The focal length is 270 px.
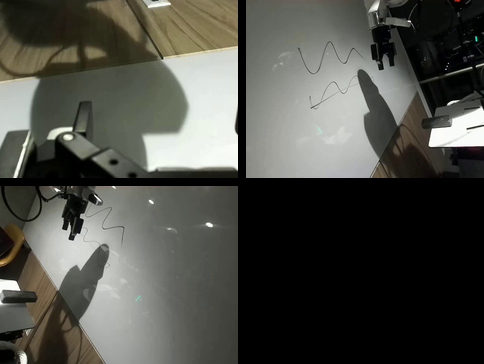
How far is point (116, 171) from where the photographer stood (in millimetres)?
87

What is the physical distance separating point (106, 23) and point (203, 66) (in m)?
0.377

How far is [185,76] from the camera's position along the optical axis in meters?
0.543

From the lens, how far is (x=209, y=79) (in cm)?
52.9

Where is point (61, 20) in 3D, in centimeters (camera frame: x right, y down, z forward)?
(-19.3, -23.3, 89.5)

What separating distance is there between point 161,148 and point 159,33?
40.8 centimetres

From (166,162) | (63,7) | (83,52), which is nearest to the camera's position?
(166,162)

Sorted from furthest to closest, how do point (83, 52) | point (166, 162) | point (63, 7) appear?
point (63, 7), point (83, 52), point (166, 162)

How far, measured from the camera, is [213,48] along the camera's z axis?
62.1cm

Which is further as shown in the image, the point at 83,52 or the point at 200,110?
the point at 83,52

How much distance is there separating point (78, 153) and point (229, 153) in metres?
0.332

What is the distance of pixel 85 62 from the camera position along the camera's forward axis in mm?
632

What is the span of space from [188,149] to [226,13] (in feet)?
1.821

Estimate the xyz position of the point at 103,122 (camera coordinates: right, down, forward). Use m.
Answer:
(-0.026, 0.058, 0.455)

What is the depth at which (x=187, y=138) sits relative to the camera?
1.342ft

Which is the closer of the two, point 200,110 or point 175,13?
point 200,110

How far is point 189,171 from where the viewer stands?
9.7cm

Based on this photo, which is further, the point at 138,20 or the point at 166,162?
the point at 138,20

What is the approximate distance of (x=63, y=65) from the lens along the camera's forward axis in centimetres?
63.0

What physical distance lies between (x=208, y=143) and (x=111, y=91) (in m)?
0.211

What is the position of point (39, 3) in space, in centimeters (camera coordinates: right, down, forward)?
(-33.3, -36.1, 110.7)

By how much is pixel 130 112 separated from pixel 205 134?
13.0 cm

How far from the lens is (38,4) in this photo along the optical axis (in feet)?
3.601
